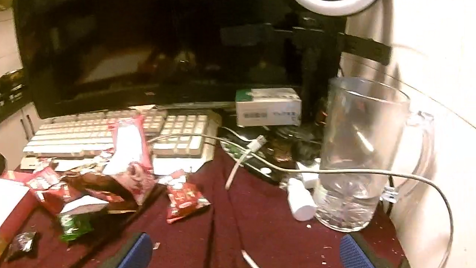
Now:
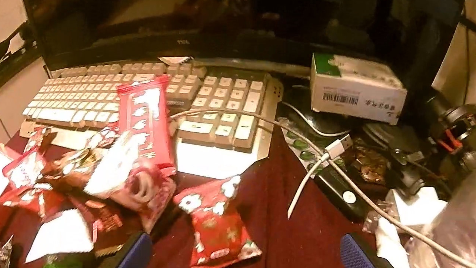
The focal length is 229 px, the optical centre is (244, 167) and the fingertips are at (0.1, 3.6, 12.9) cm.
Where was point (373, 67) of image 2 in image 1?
[280, 91]
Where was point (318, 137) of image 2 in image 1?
[245, 143]
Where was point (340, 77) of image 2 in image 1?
[252, 101]
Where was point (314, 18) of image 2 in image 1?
[238, 66]
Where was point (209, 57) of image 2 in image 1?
[168, 103]
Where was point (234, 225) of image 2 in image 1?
[192, 188]
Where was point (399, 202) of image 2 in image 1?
[301, 167]
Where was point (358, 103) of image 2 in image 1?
[267, 115]
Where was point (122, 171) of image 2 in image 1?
[121, 168]
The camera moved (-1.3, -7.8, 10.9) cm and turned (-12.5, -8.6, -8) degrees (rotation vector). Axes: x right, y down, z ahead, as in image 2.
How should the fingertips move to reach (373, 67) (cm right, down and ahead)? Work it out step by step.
Match in image 1: (280, 91)
Lens distortion: too large to triangulate
Depth ≈ 21.3 cm
Right of the camera ≈ 14.8 cm
Down from the camera ≈ -11.4 cm
From the fingertips = (right, down, depth) - fingertips = (14.8, -11.4, 21.3) - (0.1, 3.6, 12.9) = (14.7, -15.0, 8.4) cm
Between the fingers? no
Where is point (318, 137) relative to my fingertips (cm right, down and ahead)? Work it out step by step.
Match in image 1: (245, 143)
Lens distortion: small
Corrected for the turn = (245, 143) rotated by (12.5, 8.6, 8) degrees = (288, 93)
Parallax in y = 93 - 137 = -44 px
Pixels from centre = 93 - 167 = -74 px
Depth = (focal length · move down - pixels from centre · move ahead) / parallax = (229 · (-7.8) - (-74) · 10.9) / (-44) = (-1786.2 - (-806.6)) / (-44) = -979.6 / (-44) = 22.3 cm
Right of the camera ≈ 7.5 cm
Down from the camera ≈ -3.0 cm
From the fingertips = (right, down, depth) - fingertips = (7.5, -3.0, 22.3) - (0.1, 3.6, 12.9) = (7.4, -6.6, 9.4) cm
Between the fingers? no
